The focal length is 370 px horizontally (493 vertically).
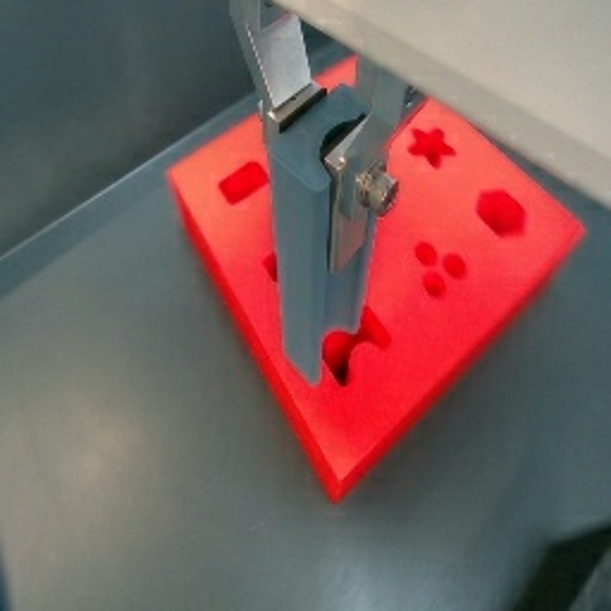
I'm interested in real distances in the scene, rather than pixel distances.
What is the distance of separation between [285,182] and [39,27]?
0.908 ft

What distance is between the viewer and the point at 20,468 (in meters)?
0.255

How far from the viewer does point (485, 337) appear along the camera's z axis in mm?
244

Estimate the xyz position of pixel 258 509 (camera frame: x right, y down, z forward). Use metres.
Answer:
(-0.026, 0.100, 0.241)

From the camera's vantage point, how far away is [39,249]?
338mm

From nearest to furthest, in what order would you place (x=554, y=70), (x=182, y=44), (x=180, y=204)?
(x=554, y=70), (x=180, y=204), (x=182, y=44)

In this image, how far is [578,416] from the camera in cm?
26.1

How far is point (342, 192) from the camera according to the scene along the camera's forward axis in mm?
119

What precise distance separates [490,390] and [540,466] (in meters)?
0.047

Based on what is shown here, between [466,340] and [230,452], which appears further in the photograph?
[230,452]

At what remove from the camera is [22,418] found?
27.1 centimetres

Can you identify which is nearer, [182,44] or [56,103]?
[56,103]

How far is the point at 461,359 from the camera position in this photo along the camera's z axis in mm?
232

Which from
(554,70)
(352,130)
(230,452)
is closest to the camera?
(554,70)

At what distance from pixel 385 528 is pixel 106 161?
1.121ft

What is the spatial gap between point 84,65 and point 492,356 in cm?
37.3

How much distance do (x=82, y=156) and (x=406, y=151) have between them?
29.1cm

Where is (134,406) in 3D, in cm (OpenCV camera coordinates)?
(-12.1, 5.6, 27.3)

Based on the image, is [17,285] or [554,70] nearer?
[554,70]

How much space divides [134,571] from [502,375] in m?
0.271

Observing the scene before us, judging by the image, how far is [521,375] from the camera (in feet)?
0.902

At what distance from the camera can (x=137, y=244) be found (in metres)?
0.338

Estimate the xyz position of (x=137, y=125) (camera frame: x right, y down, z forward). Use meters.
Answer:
(-0.156, -0.131, 0.358)
